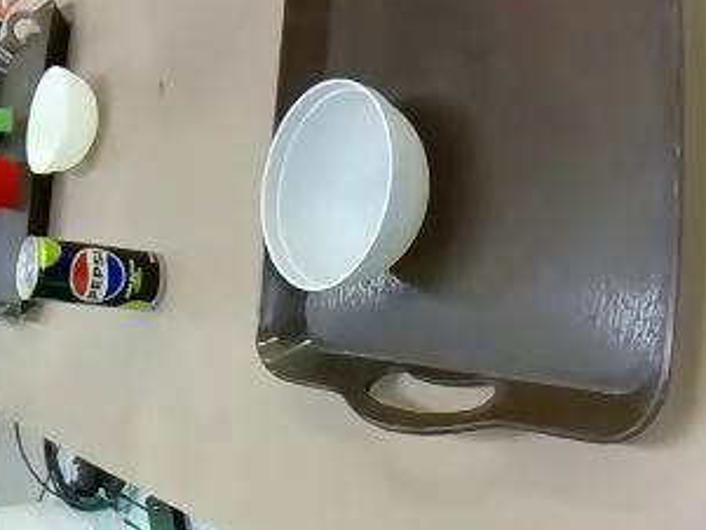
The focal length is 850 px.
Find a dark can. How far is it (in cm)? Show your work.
Location: (57, 270)
Opposite edges: (17, 266), (162, 279)
Span in the image = √((162 − 17)² + (279 − 266)²) = 146 px
Actual span ≈ 12.1 cm
Distance = focal length × actual span ÷ span in the image = 850 × 12.1 ÷ 146 = 70.4 cm
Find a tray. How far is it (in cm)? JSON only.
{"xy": [531, 59], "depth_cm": 39.0}
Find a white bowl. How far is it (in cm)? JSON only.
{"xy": [343, 202], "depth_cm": 48.4}
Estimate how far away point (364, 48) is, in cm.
50.2
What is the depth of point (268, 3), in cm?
59.6
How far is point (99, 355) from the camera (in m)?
0.825
